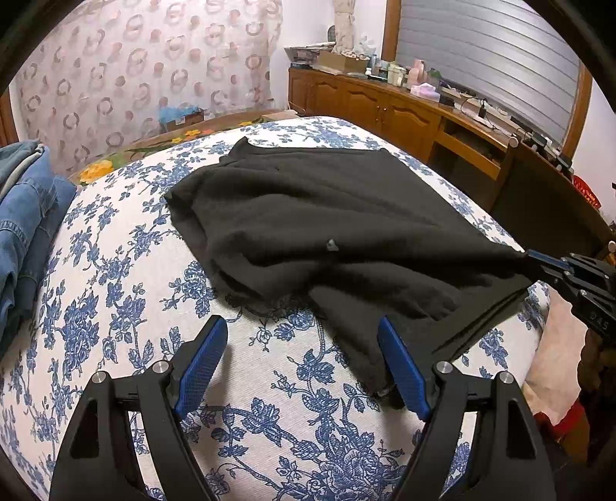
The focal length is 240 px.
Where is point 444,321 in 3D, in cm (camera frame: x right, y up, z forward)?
(8.9, -3.8, 12.7)

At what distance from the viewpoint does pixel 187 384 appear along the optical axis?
0.217 ft

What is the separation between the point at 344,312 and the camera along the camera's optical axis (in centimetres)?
13.2

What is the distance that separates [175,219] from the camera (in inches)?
7.36

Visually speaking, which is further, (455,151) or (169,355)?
(455,151)

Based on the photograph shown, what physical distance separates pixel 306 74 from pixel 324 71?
0.672 ft

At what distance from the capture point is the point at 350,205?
0.18 meters

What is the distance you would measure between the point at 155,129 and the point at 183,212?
6.214ft

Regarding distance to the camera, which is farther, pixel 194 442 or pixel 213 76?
pixel 213 76

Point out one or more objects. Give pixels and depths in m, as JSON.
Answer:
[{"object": "blue-flowered bed cover", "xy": [115, 308], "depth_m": 0.130}]

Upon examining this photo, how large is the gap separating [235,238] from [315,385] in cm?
9.5

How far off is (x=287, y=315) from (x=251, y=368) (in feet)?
0.13

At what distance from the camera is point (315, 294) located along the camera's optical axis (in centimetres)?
14.1

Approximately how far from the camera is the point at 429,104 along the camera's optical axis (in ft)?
3.03

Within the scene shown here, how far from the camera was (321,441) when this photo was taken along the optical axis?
0.09 m

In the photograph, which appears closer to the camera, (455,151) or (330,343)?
(330,343)

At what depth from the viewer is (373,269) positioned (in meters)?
0.14

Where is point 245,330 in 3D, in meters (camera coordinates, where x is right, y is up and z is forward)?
(-0.033, -0.041, 0.132)
